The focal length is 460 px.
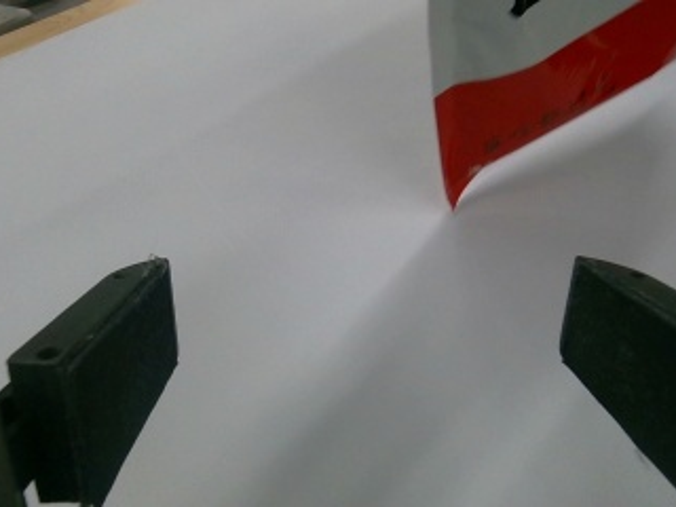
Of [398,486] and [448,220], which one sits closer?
[398,486]

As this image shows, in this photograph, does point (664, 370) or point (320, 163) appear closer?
point (664, 370)

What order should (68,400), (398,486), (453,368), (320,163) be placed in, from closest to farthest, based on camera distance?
(68,400), (398,486), (453,368), (320,163)

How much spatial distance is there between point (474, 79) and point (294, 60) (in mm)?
163

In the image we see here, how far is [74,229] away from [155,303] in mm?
169

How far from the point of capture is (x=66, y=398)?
6.0cm

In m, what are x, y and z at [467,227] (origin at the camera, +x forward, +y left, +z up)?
(0.212, -0.059, 0.012)

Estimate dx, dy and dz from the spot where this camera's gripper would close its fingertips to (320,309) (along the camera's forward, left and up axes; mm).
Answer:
(76, 12, -16)

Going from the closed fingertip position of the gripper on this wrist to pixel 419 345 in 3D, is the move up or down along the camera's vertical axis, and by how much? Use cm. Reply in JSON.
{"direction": "down", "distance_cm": 2.8}

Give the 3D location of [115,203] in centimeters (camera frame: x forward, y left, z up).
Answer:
(23.1, 11.5, 2.6)

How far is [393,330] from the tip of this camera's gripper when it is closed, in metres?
0.07

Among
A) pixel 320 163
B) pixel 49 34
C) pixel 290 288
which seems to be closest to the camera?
pixel 290 288

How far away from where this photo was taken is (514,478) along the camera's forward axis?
0.491ft

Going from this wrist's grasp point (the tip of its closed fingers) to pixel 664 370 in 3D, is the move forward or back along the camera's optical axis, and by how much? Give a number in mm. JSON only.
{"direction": "back", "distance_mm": 50}

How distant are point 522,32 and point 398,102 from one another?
109 mm

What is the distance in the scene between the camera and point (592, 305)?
0.253 feet

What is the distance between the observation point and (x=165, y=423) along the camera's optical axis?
163 millimetres

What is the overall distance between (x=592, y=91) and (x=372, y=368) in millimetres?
143

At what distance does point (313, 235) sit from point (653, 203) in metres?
0.16

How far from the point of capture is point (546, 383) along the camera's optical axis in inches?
6.60

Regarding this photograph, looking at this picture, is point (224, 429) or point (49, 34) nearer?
point (224, 429)

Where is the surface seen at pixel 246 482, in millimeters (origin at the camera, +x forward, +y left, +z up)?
(151, 31, -76)

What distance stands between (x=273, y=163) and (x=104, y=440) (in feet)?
0.62

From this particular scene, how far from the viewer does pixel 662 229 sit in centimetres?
20.7

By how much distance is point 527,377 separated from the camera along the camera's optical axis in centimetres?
16.9

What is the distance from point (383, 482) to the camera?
0.15 metres

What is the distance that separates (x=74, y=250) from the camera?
8.40 inches
